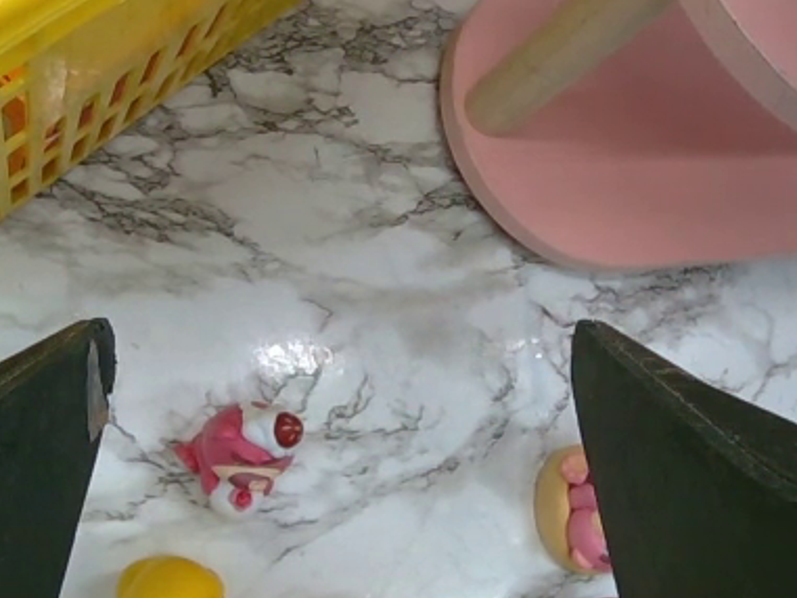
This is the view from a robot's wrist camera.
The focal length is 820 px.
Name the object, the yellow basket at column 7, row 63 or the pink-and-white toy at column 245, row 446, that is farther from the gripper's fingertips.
the pink-and-white toy
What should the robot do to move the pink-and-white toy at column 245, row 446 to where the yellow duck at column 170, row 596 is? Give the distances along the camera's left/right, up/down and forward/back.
left 2.4 cm / down 4.9 cm / back 2.0 cm
